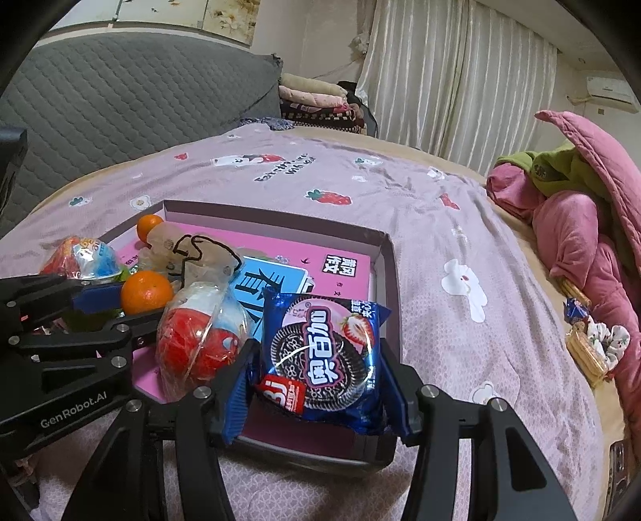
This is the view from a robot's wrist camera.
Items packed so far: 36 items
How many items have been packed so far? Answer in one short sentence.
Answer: 36 items have been packed so far.
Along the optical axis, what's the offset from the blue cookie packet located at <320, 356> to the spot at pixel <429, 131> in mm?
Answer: Close to 1929 mm.
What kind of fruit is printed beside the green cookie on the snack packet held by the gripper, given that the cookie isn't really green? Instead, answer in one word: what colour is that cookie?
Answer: Black
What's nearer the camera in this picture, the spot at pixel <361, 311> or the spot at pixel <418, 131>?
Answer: Pretty sure it's the spot at pixel <361, 311>.
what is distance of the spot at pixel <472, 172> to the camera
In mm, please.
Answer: It's 1114 mm away.
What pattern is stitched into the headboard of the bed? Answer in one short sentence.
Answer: It has a quilted diamond pattern.
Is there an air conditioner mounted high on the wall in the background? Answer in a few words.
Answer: Yes, there is.
